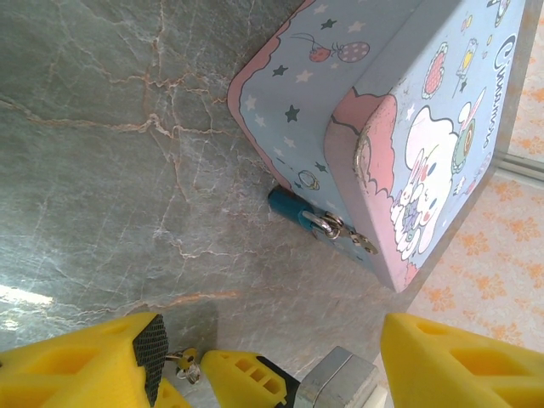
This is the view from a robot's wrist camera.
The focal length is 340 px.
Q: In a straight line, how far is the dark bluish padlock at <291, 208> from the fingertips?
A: About 0.106m
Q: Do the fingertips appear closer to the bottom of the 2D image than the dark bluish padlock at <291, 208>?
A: Yes
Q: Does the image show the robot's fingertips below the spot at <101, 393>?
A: No
